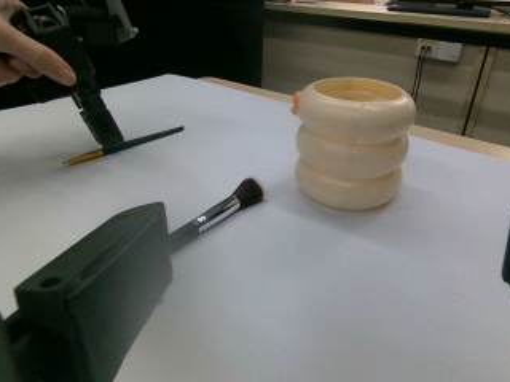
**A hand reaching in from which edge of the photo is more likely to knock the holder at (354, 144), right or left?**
right

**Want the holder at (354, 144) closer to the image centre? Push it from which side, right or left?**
right

